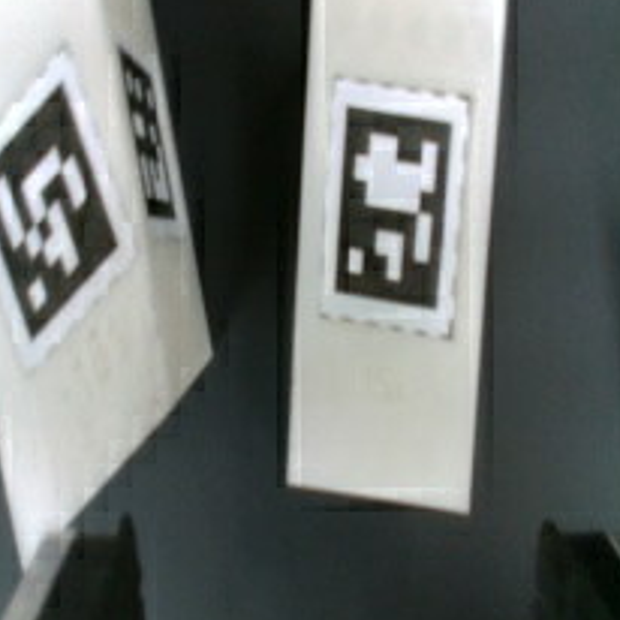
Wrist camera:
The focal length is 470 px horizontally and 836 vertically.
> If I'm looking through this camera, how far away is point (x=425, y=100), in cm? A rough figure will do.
9
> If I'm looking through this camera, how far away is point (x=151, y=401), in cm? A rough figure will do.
9
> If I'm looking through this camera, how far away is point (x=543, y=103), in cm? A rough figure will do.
12
